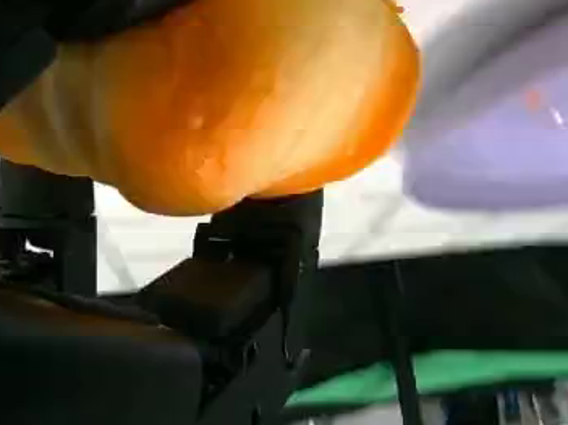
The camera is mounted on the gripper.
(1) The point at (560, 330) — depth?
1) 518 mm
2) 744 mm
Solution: 2
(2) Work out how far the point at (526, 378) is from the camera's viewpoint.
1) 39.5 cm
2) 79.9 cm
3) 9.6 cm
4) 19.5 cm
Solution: 2
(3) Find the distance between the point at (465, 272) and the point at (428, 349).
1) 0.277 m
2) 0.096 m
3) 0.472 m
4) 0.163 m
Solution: 2
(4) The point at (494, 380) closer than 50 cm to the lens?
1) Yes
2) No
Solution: 2
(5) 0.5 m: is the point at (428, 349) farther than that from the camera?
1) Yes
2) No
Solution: 1
